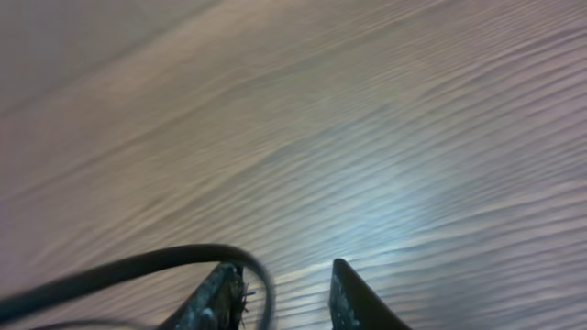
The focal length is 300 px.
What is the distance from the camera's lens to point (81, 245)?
1.140 ft

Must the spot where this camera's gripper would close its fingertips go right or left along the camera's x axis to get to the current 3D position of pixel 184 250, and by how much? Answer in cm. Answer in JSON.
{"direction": "left", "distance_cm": 10.8}

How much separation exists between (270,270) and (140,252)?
0.495 ft

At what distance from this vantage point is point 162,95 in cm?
39.0

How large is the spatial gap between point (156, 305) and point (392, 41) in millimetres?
362

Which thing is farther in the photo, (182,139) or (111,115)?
(111,115)

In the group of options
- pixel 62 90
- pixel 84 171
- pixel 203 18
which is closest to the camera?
pixel 84 171

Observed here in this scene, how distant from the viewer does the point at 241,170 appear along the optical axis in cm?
31.6

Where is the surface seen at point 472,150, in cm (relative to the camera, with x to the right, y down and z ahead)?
(15.6, -1.1, 25.3)

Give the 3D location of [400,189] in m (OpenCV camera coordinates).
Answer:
(0.096, 0.023, 0.260)

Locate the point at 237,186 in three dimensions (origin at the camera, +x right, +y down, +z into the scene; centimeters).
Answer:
(-5.6, 2.4, 31.1)

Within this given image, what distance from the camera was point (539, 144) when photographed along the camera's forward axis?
239mm

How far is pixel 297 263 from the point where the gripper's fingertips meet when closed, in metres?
0.179

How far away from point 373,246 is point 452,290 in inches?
2.56

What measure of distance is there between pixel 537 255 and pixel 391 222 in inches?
4.07

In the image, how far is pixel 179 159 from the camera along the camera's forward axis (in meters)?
0.345

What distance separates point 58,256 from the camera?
35.2cm

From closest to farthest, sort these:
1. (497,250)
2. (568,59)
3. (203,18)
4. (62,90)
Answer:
(497,250) → (568,59) → (203,18) → (62,90)

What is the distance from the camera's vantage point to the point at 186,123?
0.361 meters

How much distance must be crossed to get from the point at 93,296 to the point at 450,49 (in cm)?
45.2

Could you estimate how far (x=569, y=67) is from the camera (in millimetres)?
252

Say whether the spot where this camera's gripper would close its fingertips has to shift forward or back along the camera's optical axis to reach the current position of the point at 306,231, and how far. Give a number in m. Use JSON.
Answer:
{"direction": "forward", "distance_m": 0.178}

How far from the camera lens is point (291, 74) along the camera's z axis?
13.31 inches

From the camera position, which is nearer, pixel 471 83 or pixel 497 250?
pixel 497 250

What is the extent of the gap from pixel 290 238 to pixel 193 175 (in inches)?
5.31

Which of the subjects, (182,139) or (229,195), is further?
(182,139)

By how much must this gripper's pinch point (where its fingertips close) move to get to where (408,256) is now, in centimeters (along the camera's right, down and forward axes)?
(9.6, 4.1, 14.6)
